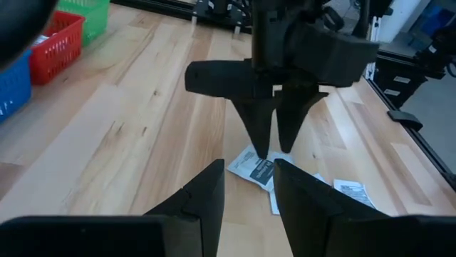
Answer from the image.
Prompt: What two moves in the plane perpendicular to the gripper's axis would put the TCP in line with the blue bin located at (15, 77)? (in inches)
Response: 9.0 in to the left, 1.1 in up

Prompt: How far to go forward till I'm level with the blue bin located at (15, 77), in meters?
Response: Approx. 0.140 m

